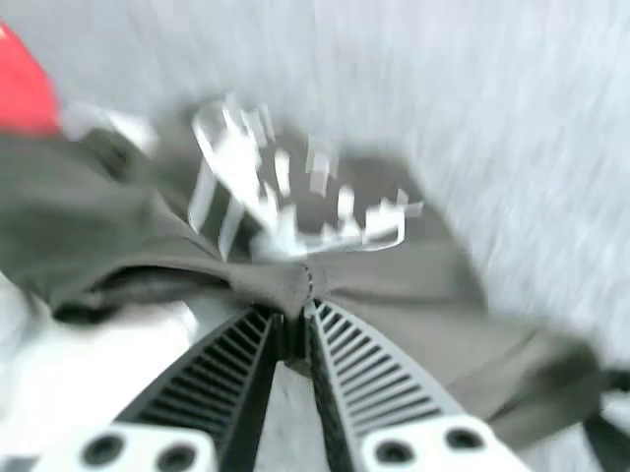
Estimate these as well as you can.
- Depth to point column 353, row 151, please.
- It's about 277 millimetres away.
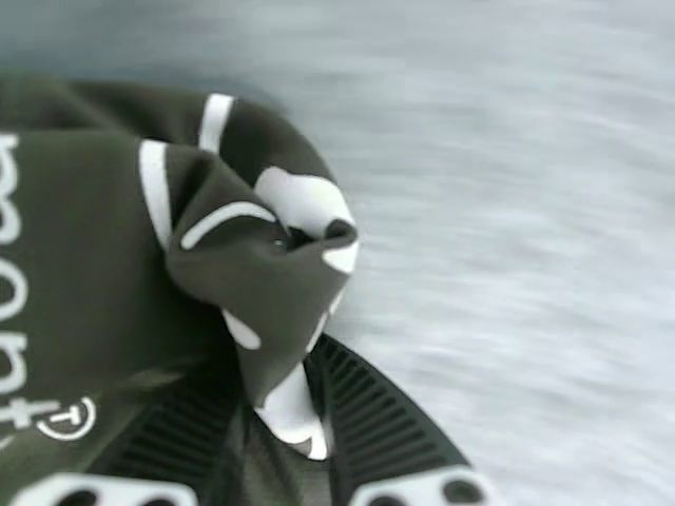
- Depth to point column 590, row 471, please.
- It's about 140 millimetres away.
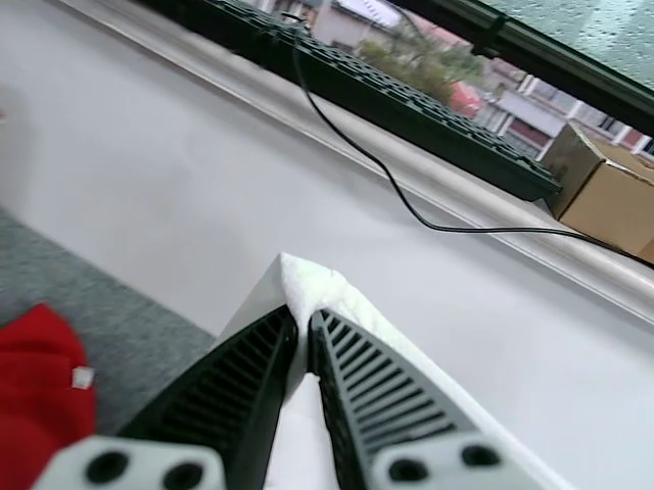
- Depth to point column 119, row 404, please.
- It's about 370 millimetres away.
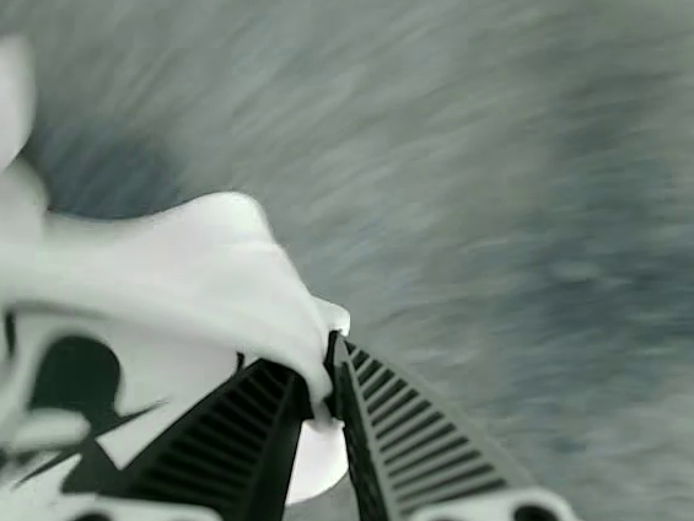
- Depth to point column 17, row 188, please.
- It's about 187 millimetres away.
